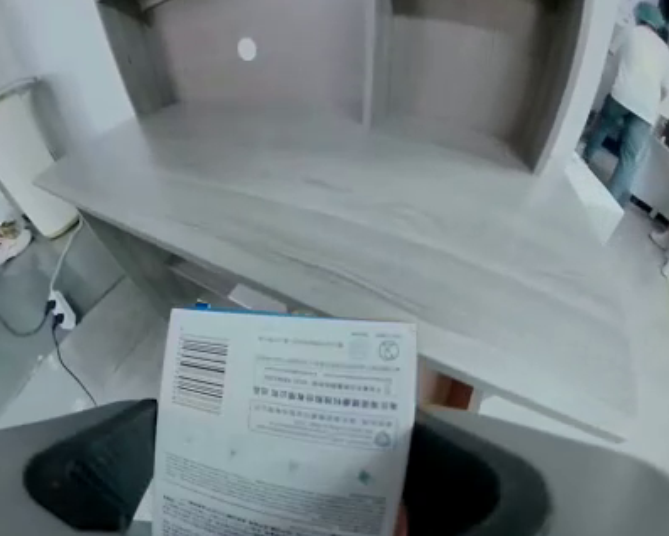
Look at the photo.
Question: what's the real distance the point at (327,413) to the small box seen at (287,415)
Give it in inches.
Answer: About 0.5 inches.

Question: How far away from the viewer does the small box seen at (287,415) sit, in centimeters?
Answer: About 6.6 centimeters.

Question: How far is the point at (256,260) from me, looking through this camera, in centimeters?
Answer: About 18.6 centimeters.

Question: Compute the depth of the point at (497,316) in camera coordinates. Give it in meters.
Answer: About 0.169 meters.

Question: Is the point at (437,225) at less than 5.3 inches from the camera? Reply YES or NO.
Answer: NO.

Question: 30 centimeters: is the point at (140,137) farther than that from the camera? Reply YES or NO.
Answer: YES.

